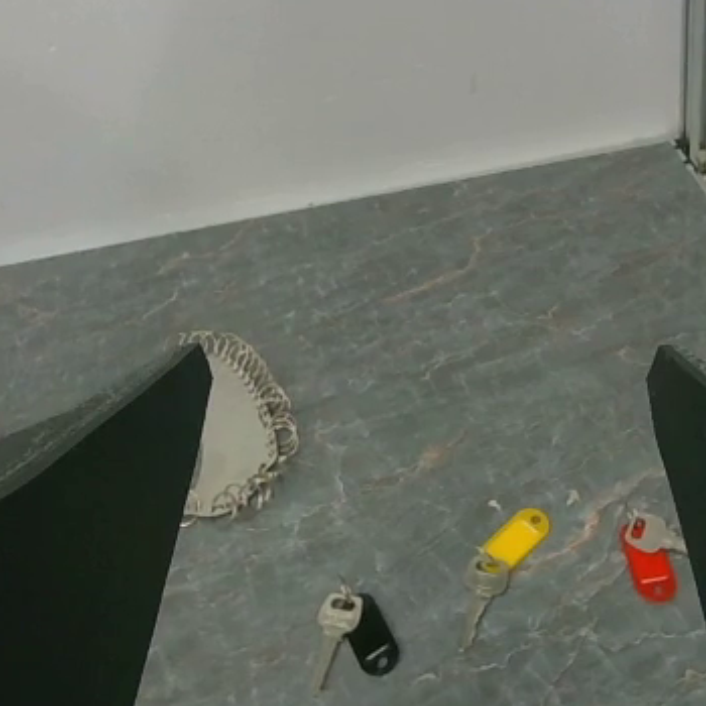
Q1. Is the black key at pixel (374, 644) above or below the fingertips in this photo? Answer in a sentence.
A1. The black key at pixel (374, 644) appears below the fingertips in the photo.

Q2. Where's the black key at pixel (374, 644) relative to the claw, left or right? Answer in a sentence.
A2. To line up with the black key at pixel (374, 644), the gripper must shift left.

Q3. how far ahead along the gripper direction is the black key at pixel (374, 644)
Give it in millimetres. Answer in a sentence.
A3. Depth-wise, along the approach, the black key at pixel (374, 644) lies in front of the fingers by 32 millimetres.

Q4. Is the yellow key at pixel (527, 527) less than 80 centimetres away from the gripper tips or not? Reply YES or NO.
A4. YES

